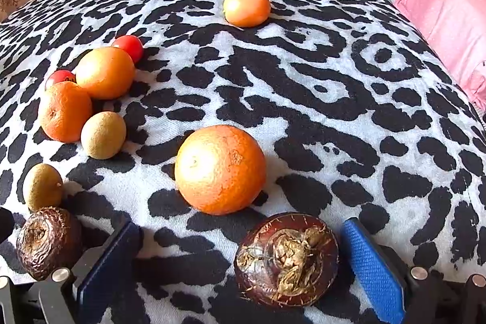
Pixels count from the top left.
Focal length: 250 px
Relative to the yellow-orange oval fruit at column 105, row 72, which way is the orange at column 220, row 167 in the photo: right or left?
Right.
Where is the red tomato at column 130, row 43 relative to the orange at column 220, row 167 in the image, left or right?
Left.
If the robot picked up the red tomato at column 130, row 43 and set it down at the orange at column 220, row 167, would the object move farther from the camera or closer to the camera?
Closer.
